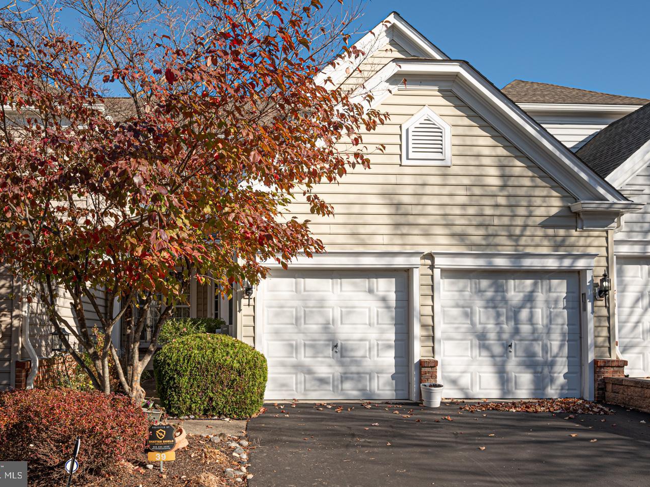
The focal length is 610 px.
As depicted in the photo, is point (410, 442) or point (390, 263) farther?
point (390, 263)

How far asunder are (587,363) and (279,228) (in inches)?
277

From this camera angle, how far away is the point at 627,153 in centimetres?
1279

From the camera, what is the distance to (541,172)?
37.5ft

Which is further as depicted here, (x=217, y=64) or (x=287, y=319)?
(x=287, y=319)

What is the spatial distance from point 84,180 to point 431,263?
6.92 m

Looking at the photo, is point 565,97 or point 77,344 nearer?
point 77,344

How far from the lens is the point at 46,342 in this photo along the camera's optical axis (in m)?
10.7

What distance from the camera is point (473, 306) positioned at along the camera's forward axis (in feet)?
37.0

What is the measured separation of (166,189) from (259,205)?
203 centimetres

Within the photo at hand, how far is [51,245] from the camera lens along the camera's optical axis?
678 centimetres

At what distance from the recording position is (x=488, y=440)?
8332mm

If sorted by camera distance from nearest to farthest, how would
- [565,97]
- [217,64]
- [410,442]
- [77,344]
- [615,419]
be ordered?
[217,64]
[410,442]
[615,419]
[77,344]
[565,97]

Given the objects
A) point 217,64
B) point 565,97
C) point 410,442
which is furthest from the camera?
point 565,97

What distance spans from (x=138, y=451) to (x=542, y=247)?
806 cm

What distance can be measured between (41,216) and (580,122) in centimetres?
1535

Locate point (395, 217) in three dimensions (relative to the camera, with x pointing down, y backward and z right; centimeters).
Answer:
(-47, -1117, 127)

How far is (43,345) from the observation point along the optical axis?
34.5 ft

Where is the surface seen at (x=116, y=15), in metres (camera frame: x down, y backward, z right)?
(-4.21, -11.25, -3.84)

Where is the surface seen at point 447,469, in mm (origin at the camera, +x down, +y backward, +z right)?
(2588, -7039, 1403)

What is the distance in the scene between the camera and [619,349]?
41.2 ft

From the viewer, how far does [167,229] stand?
17.7 ft

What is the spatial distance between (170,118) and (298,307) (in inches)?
210
